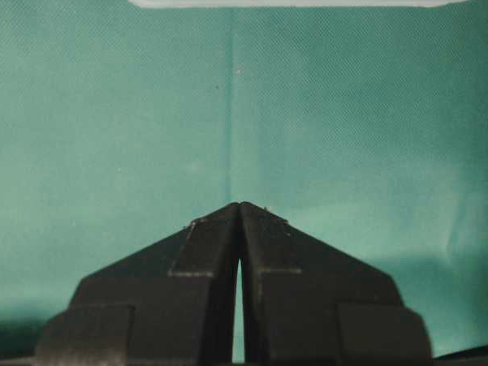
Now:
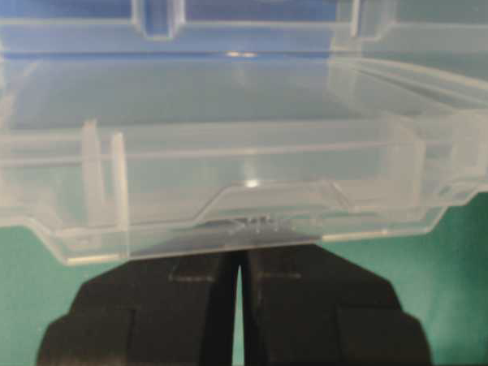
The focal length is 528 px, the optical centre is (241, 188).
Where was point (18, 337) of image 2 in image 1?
[50, 217]
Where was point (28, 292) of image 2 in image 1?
[59, 170]
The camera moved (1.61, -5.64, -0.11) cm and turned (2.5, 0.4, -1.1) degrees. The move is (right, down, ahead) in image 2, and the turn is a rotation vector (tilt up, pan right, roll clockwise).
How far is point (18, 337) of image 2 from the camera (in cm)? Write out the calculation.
Same point in image 1: (50, 217)
Lens distortion: small
With the camera's turn undone = (50, 217) rotated by (-2.5, -0.4, 1.1) degrees = (44, 237)
Parallax in y = 237 − 337 = -100 px
Pixels from centre = 237 − 188 = 49 px
Depth = (focal length × move down − pixels from centre × move ahead) / parallax = (528 × (-5.64) − 49 × (-0.11)) / (-100) = (-2977.92 − (-5.39)) / (-100) = -2972.53 / (-100) = 29.7 cm
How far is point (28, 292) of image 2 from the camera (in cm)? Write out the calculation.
Same point in image 1: (59, 170)
Lens distortion: small
With the camera's turn undone = (59, 170) rotated by (-2.5, -0.4, 1.1) degrees = (55, 189)
Parallax in y = 189 − 292 = -103 px
Pixels from centre = 189 − 188 = 1 px
Depth = (focal length × move down − pixels from centre × move ahead) / parallax = (528 × (-5.64) − 1 × (-0.11)) / (-103) = (-2977.92 − (-0.11)) / (-103) = -2977.81 / (-103) = 28.9 cm
